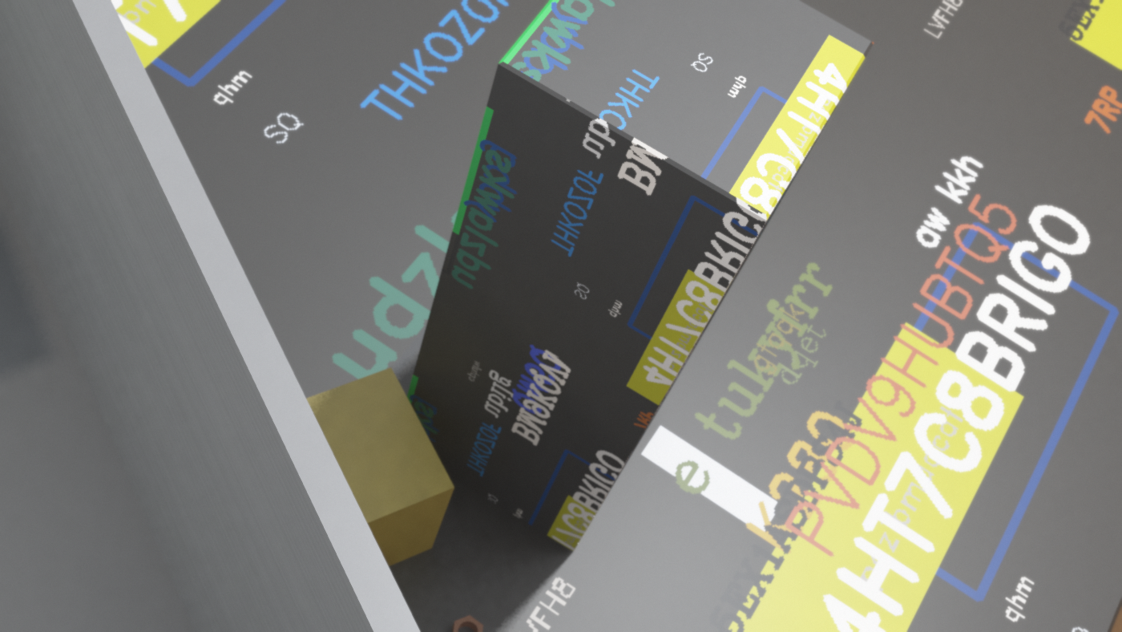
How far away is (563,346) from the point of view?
440 mm

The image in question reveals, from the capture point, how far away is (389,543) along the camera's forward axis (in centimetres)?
49.5

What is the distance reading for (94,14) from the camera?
0.333 meters

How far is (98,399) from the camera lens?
51.2 centimetres

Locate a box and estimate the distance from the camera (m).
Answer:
(611, 231), 0.390 m

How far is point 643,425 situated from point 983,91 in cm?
32.1

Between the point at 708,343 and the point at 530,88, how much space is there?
242mm

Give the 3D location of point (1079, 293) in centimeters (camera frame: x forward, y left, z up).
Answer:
(64.2, -21.8, 1.0)

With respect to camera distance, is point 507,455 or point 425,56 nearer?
point 507,455

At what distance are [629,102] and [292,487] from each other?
0.129 metres

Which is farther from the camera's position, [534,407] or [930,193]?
[930,193]

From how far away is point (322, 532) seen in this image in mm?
287

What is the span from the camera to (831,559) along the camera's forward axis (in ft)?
1.815

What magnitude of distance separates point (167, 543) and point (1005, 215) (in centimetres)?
37.9

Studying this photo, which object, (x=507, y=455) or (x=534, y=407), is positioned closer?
(x=534, y=407)

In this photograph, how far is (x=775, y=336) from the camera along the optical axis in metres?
0.598

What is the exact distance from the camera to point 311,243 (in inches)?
22.61

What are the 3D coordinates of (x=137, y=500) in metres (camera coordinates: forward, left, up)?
(0.506, 0.140, -0.061)
